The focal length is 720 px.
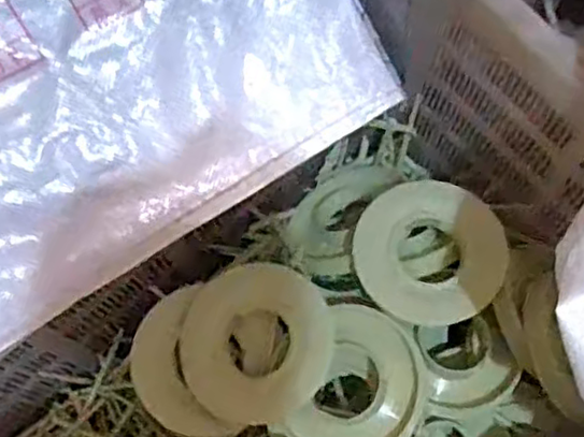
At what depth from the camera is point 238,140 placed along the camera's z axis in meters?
0.562

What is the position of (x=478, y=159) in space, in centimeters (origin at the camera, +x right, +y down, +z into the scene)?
(18.5, -5.9, 70.5)

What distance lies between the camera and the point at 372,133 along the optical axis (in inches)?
30.09

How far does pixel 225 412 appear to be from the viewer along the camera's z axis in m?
0.631

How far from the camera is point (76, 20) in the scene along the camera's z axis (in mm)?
526

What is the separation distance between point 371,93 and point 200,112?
0.446 feet

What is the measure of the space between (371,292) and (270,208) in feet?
0.530

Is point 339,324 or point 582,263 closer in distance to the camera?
point 582,263

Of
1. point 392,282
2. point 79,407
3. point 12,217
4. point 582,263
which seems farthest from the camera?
point 79,407

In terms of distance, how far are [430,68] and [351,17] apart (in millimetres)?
144

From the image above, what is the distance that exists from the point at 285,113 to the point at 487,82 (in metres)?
0.192

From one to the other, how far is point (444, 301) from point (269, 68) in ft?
0.789

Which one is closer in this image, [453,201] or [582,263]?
[582,263]

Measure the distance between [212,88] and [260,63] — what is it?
42 mm

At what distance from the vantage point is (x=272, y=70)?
0.561 meters

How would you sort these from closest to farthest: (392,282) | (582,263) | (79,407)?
(582,263)
(392,282)
(79,407)

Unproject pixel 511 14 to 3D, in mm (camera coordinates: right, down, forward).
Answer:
(174, -162, 564)

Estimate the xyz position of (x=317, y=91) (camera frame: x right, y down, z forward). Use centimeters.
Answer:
(2.1, -10.0, 57.0)

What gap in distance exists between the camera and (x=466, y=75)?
0.649 metres

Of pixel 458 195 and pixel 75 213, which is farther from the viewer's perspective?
pixel 458 195

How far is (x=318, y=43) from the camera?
0.565 metres

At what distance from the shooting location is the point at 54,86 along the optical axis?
52.8cm

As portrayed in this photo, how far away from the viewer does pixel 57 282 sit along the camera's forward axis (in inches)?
21.04
